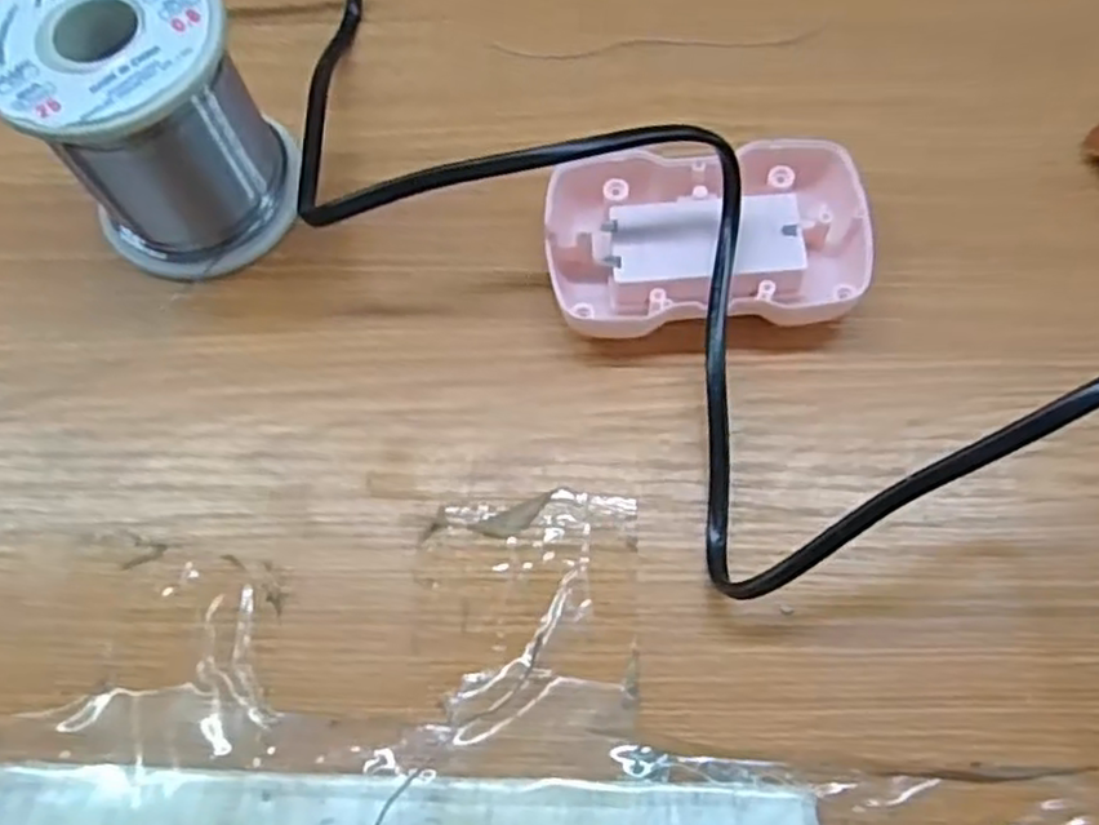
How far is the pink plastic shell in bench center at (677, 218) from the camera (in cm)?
25.5
